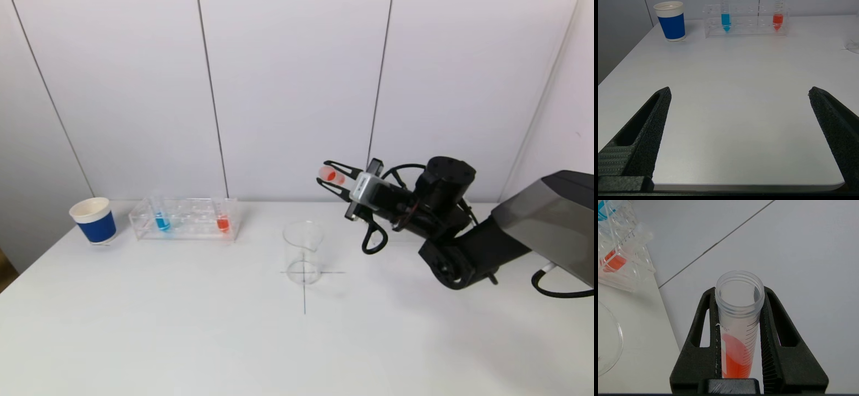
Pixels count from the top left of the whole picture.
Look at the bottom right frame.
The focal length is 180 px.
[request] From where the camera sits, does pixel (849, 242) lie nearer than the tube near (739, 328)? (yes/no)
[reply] No.
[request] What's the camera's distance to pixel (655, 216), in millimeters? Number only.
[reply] 554
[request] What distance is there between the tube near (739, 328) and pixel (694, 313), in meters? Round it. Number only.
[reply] 0.32
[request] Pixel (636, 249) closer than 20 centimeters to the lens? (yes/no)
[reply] No.
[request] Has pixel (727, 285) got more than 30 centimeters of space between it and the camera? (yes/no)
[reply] No.
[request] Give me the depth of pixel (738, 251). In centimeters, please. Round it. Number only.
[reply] 41
